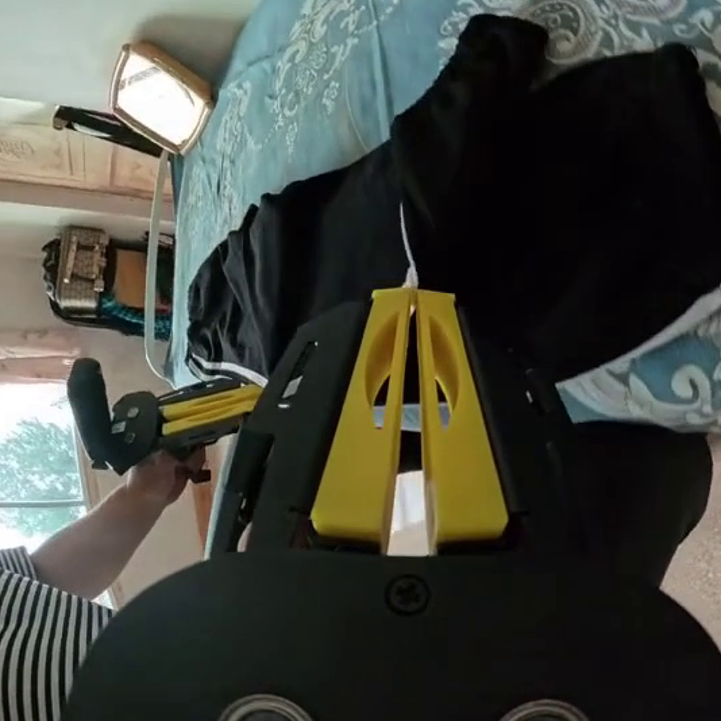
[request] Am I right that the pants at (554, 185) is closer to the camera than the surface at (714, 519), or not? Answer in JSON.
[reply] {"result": true}
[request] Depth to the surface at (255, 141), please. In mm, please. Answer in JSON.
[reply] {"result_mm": 734}
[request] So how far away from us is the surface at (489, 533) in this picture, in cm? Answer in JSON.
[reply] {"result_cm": 6.2}
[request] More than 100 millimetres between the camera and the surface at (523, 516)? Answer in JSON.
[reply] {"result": false}
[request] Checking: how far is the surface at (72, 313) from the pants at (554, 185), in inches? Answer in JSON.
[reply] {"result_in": 126.8}
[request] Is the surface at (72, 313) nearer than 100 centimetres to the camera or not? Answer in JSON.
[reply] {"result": false}
